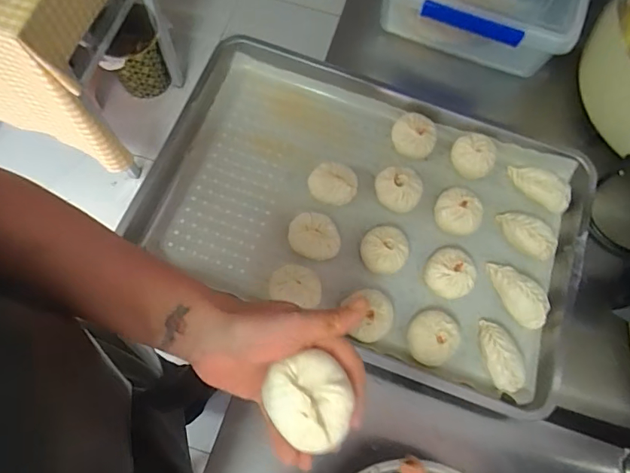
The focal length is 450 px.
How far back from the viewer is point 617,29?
63.7 cm

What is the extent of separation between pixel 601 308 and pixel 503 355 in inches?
7.50

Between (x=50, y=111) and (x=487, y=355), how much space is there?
109.1cm

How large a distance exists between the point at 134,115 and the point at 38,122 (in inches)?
17.41

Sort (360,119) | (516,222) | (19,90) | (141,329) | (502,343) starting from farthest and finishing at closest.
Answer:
1. (19,90)
2. (360,119)
3. (516,222)
4. (502,343)
5. (141,329)

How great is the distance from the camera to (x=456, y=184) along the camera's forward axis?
660 millimetres

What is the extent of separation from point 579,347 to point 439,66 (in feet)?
1.642

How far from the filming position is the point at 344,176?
0.630 meters

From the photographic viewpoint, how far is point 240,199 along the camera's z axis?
655mm

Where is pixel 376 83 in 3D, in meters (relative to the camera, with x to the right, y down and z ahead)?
(0.095, -0.236, 0.699)

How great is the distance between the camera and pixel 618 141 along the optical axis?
66.5cm

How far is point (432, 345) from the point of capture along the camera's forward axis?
0.565m

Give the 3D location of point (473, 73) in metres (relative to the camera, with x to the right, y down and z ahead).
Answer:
(0.270, -0.279, 0.774)

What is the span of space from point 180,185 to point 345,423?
0.450 meters

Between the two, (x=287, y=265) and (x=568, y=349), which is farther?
(x=568, y=349)

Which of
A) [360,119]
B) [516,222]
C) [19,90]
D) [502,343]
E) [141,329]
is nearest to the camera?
[141,329]

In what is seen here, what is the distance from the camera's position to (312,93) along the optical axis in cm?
70.8

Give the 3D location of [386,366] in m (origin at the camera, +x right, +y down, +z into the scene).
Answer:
(0.087, 0.158, 0.550)

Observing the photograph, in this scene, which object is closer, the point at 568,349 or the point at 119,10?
the point at 568,349

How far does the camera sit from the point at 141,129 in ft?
5.269

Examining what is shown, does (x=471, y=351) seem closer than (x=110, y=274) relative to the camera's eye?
No

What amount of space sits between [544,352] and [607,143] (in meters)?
0.337

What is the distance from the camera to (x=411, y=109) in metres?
0.686
